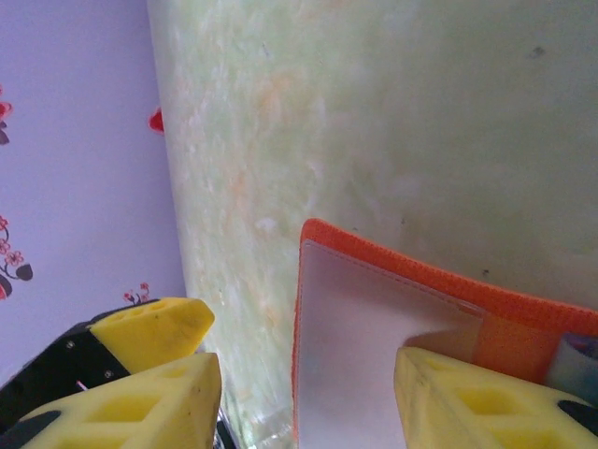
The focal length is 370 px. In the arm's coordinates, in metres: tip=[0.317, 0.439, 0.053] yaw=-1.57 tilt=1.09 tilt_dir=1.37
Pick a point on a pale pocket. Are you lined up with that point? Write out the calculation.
Pale pocket: at (374, 346)
Where the gripper would land if it went straight down: (376, 343)
Gap right in the image ≈ -0.001 m
Gap up in the image ≈ -0.002 m
Image right, in the arm's axes = (cos(yaw), sin(yaw)) = (cos(-1.57), sin(-1.57)) = (0.001, -1.000)
Image up, in the arm's axes = (-sin(yaw), cos(yaw)) = (1.000, 0.001)
Move = gap right × image right + gap up × image up = -0.001 × (0.001, -1.000) + (-0.002) × (1.000, 0.001) = (-0.002, 0.001) m
Goal = tip + move = (0.317, 0.439) + (-0.002, 0.001) = (0.315, 0.440) m
Length of the move = √((-0.002)² + 0.001²) = 0.002 m
Lined up (within 0.02 m)? 0.002 < 0.02, so yes
